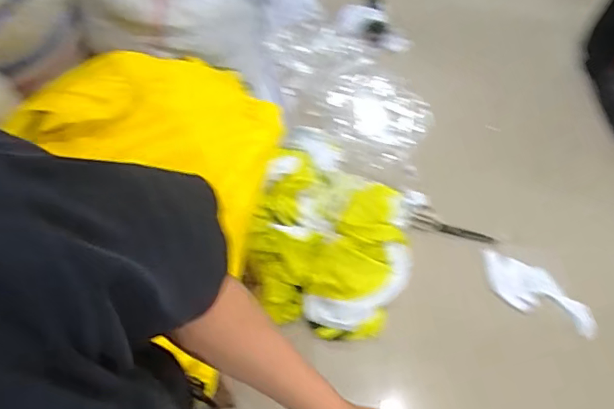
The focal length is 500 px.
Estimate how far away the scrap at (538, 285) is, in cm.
162.1
